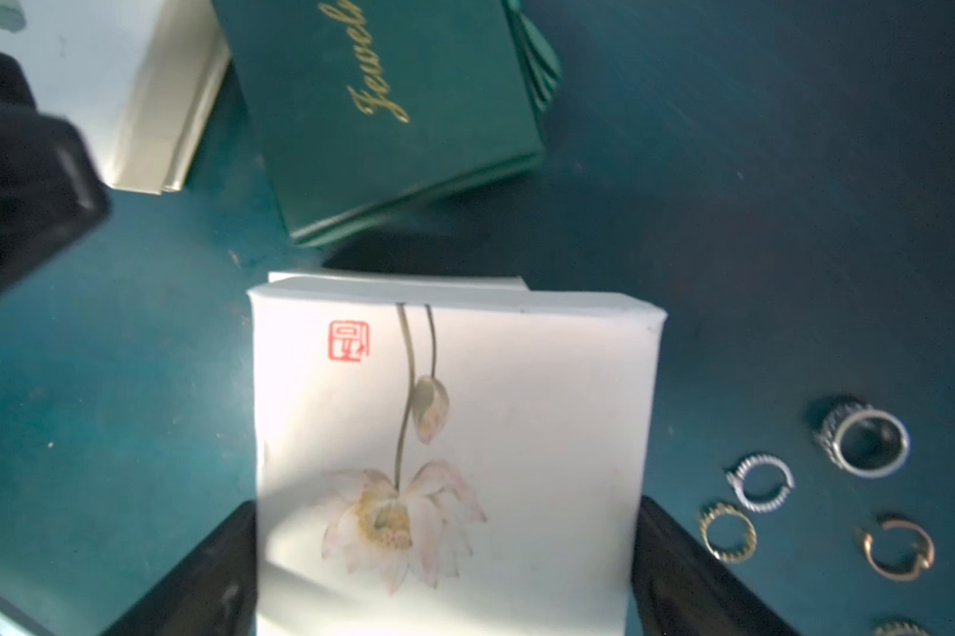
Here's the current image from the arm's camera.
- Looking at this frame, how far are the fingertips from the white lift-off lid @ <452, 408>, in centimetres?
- I'd put it at 3.6 centimetres.
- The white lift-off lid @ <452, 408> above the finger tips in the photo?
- Yes.
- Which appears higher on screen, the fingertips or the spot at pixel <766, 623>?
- In the photo, the fingertips appear higher than the spot at pixel <766, 623>.
